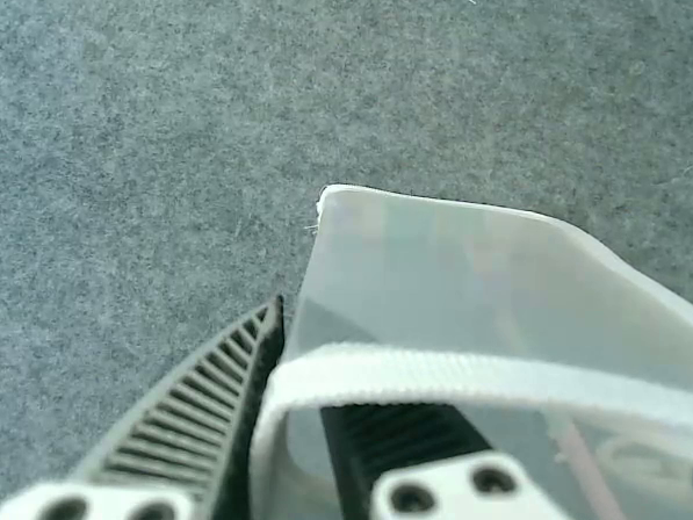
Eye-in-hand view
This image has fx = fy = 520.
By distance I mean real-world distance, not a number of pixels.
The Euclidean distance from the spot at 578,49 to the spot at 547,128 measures 2.1 inches.
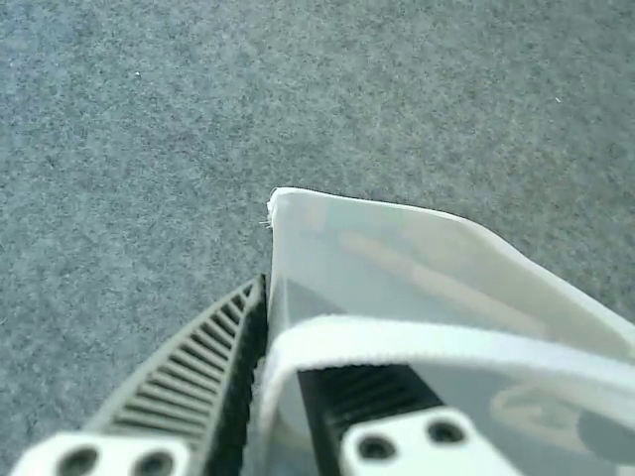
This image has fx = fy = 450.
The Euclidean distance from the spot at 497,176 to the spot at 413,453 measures 9.7 inches.
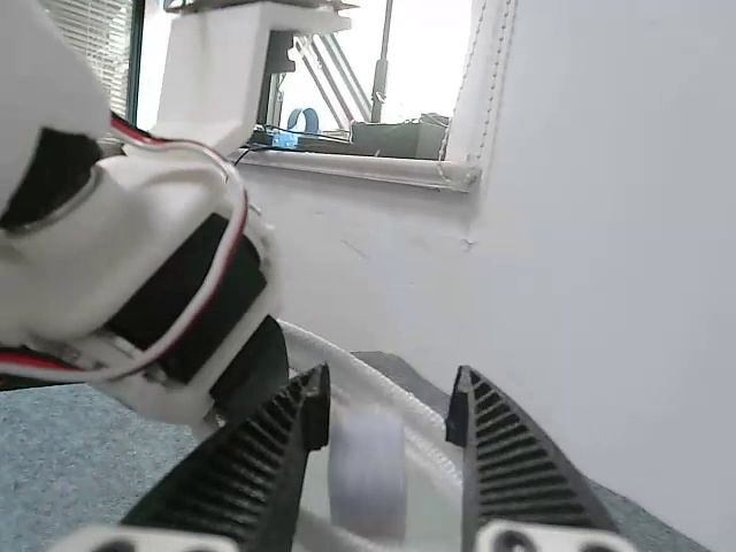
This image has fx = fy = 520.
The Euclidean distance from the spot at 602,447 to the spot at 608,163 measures 9.3 inches.
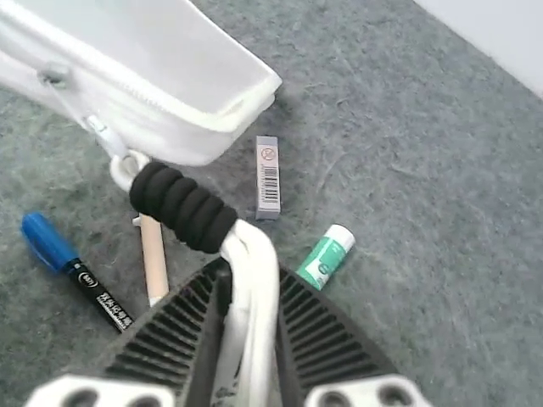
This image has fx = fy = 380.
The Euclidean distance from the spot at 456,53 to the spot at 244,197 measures 10.7 inches.
